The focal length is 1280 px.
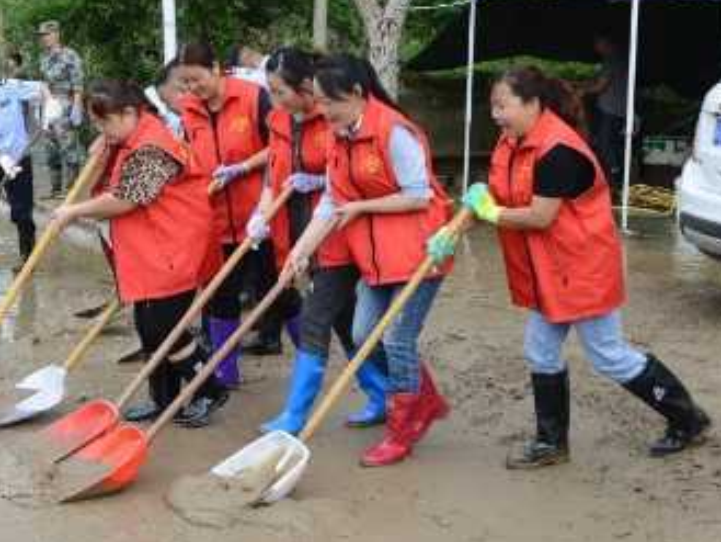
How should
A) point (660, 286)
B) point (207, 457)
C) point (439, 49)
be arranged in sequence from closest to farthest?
point (207, 457) < point (660, 286) < point (439, 49)

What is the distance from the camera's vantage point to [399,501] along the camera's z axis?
470 cm

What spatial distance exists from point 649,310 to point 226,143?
2900mm

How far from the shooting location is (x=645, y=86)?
13830 millimetres

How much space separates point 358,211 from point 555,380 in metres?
0.99

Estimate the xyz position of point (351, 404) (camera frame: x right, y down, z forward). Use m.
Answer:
(-0.04, 0.63, 6.07)

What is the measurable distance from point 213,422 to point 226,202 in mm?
1065

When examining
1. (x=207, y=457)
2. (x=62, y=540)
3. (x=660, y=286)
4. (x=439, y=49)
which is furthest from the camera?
(x=439, y=49)

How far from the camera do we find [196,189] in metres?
5.42

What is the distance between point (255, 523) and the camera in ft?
14.6

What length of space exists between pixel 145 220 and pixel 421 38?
12.2 metres

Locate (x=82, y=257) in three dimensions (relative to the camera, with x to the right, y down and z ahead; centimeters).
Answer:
(-229, -11, 1058)

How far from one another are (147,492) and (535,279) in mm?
1651

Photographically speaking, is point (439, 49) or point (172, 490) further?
point (439, 49)

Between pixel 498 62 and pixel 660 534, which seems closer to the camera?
pixel 660 534

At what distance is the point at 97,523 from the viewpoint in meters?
4.49

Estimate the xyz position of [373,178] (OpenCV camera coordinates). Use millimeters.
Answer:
(50, -349, 4860)

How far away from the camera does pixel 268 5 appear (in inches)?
572

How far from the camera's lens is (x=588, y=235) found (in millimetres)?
4611

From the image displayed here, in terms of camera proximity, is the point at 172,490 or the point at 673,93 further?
the point at 673,93

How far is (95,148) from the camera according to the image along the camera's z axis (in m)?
5.65

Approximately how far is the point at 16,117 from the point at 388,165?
19.0 ft

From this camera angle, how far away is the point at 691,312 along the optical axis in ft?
24.6
